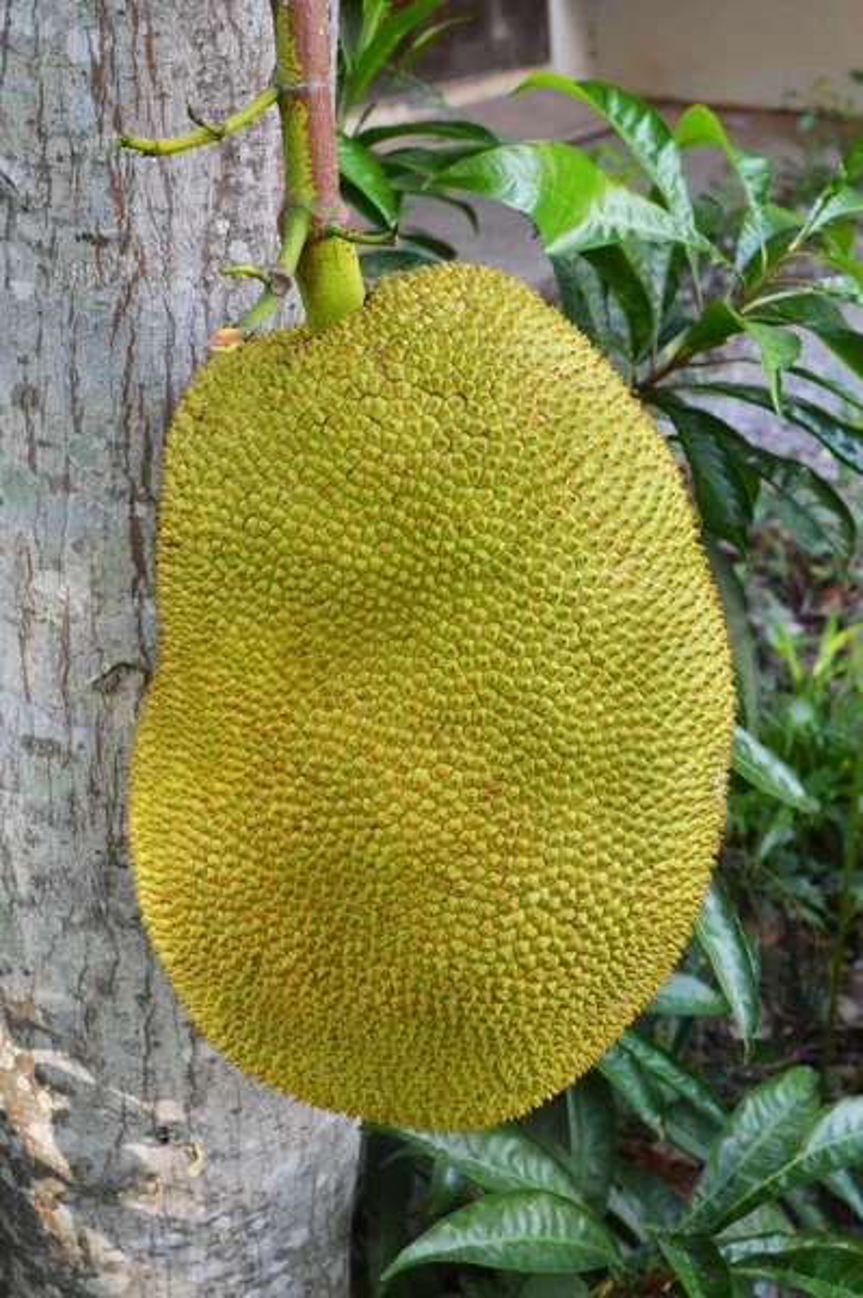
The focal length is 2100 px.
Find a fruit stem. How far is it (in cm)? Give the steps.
Location: (204, 133)
Edge pixels: (115, 148), (277, 98)
Apparent size = √((277 - 115)² + (148 - 98)²) = 170 px
Real size ≈ 7.6 cm
Distance = focal length · real size / apparent size = 2100 · 7.6 / 170 = 93.9 cm
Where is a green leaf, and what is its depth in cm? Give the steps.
Location: (569, 197)
Edge pixels: (457, 163), (719, 254)
Apparent size = √((719 - 457)² + (254 - 163)²) = 277 px
Real size ≈ 15.6 cm
Distance = focal length · real size / apparent size = 2100 · 15.6 / 277 = 118.3 cm
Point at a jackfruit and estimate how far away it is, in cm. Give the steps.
Location: (429, 706)
Edge pixels: (416, 1121), (435, 271)
Apparent size = √((435 - 416)² + (1121 - 271)²) = 850 px
Real size ≈ 42.8 cm
Distance = focal length · real size / apparent size = 2100 · 42.8 / 850 = 105.7 cm
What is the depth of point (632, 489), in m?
1.074
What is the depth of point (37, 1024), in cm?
131.7
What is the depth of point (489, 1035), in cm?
107.6
